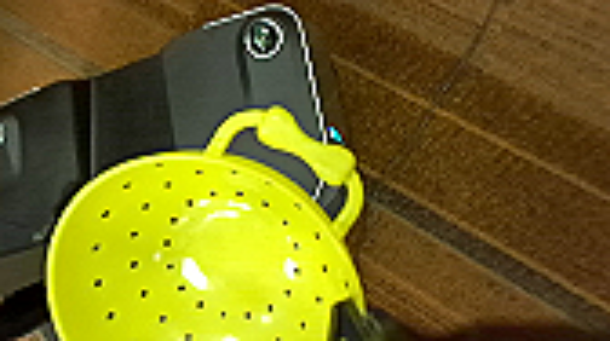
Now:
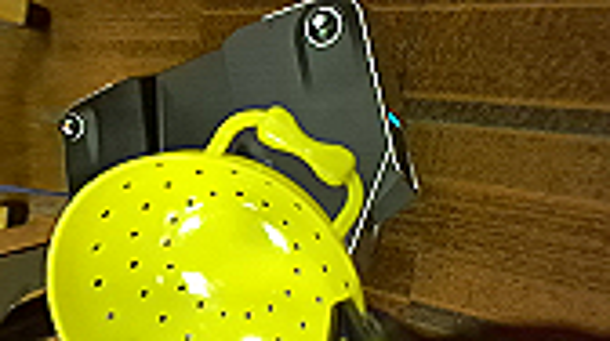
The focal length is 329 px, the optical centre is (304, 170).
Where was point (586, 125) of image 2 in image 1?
[496, 263]
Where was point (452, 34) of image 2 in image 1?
[426, 134]
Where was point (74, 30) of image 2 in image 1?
out of view
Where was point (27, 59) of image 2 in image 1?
out of view
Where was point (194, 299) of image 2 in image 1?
moved
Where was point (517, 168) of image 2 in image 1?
[428, 275]
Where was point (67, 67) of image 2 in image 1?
out of view
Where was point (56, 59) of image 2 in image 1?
out of view
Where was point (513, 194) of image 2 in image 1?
[416, 295]
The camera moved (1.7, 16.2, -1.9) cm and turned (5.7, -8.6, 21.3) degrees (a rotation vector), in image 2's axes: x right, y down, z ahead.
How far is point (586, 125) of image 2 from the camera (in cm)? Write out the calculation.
In image 1: (496, 263)
Lens distortion: small
With the camera's turn undone = (496, 263) rotated by (-5.7, 8.6, -21.3) degrees = (606, 214)
Shift in y = 214 − 125 = 89 px
Pixels from centre = 214 − 170 = 44 px
Depth = (focal length × move down − pixels from centre × move ahead) ÷ shift = (329 × 16.2 − 44 × (-1.9)) ÷ 89 = (5329.8 − (-83.6)) ÷ 89 = 5413.4 ÷ 89 = 60.8 cm
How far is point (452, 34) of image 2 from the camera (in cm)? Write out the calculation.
In image 1: (426, 134)
Lens distortion: small
With the camera's turn undone = (426, 134) rotated by (-5.7, 8.6, -21.3) degrees = (466, 112)
Shift in y = 112 − 34 = 78 px
Pixels from centre = 112 − 170 = -58 px
Depth = (focal length × move down − pixels from centre × move ahead) ÷ shift = (329 × 16.2 − (-58) × (-1.9)) ÷ 78 = (5329.8 − 110.2) ÷ 78 = 5219.6 ÷ 78 = 66.9 cm
